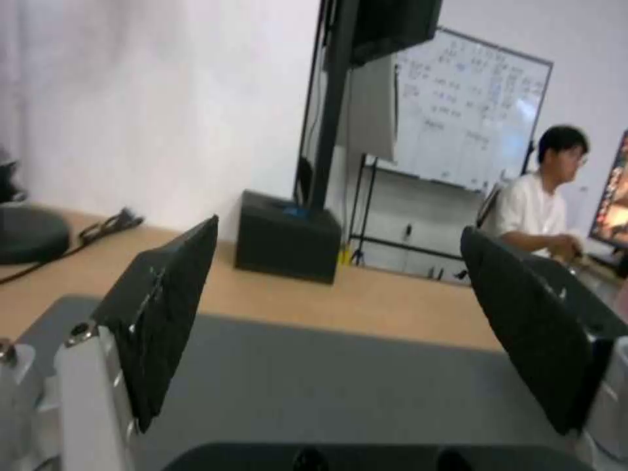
Input: Depth to the black tissue box at (288, 236), please. Give it in millimeters. Leave out the unit.
Output: 617
Input: Find the depth of the spot at pixel (379, 367). Give it in millimeters. Leave out the unit.
Output: 452
Input: Which of the spot at pixel (116, 378) or the spot at pixel (282, 263) is the shorter distance from the camera?
Output: spot at pixel (116, 378)
Input: What depth does the camera see the spot at pixel (319, 252) at in millimeters? Leave out the unit.
Output: 633
Input: For the log: distance between the spot at pixel (98, 154) and the black tissue box at (288, 236) in millimeters? Leave out the unit.
Output: 412
Input: How far is the spot at pixel (379, 367) away from the spot at pixel (282, 263) in millimeters? Leave out the unit.
Output: 254
Input: Guess how far the spot at pixel (129, 139) is from the lens. Give it in millimeters. Leave out the unit.
Output: 646
